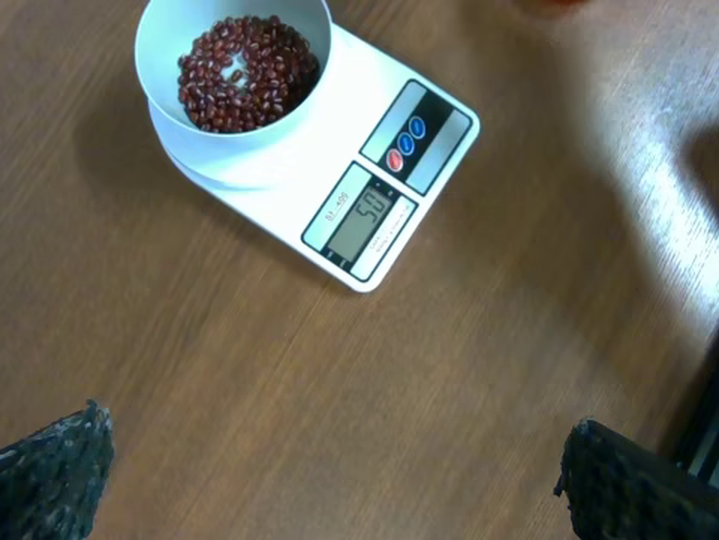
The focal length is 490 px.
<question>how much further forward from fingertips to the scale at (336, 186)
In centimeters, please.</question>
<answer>25.8 centimeters from the fingertips.</answer>
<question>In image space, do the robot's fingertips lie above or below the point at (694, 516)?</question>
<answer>In the image, the robot's fingertips are above the point at (694, 516).</answer>
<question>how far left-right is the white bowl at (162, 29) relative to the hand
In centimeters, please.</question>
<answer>Best guess: 11.6 centimeters to the left.</answer>
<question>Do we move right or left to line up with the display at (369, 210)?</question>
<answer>Right, judging by the image.</answer>
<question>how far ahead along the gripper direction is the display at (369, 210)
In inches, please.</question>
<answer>9.9 inches or so.</answer>
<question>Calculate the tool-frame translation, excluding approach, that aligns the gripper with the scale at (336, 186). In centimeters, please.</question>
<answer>In the gripper frame, pointing the fingers straight at the scale at (336, 186) calls for a shift of 0.6 centimeters to the left and 2.4 centimeters down.</answer>
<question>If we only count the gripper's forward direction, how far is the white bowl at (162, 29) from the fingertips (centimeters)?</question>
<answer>I'd say 27.1 centimeters.</answer>
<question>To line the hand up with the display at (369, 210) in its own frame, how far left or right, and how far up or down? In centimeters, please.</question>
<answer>Move 1.7 centimeters to the right and 3.9 centimeters down.</answer>
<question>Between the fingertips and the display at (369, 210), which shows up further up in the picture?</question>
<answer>The display at (369, 210) is further up in the picture.</answer>
